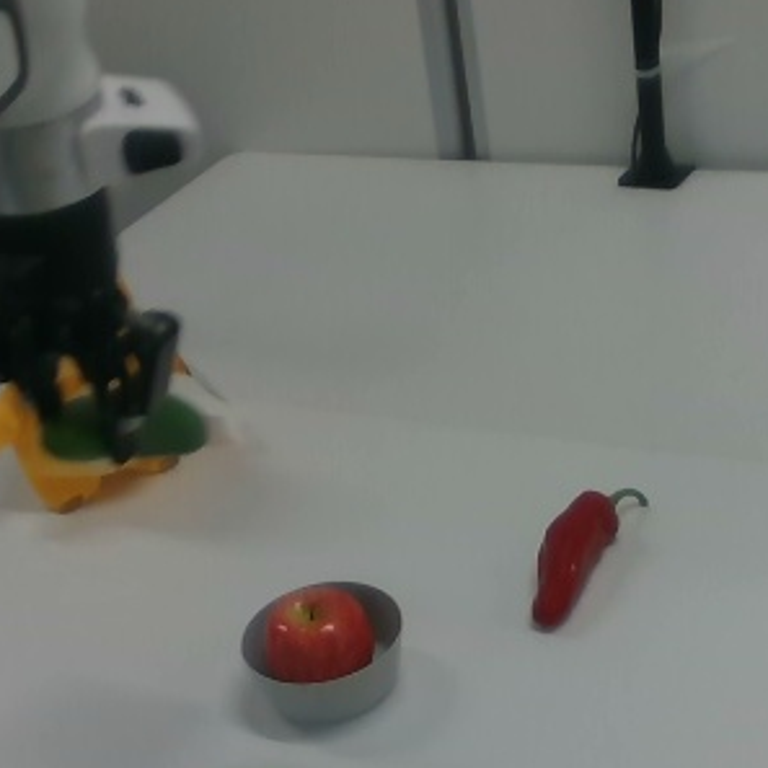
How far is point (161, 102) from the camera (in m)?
0.835
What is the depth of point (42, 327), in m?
0.884
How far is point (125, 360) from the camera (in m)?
0.905
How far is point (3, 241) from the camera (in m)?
0.819
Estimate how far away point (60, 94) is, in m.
0.777
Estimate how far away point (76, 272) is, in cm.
83.6
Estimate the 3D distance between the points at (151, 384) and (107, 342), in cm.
3.4
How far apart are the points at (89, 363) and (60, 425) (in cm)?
8.2
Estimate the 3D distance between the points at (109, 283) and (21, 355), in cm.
7.8
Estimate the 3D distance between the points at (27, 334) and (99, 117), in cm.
14.3
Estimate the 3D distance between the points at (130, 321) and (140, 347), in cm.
1.6
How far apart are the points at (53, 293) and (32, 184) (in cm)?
6.7
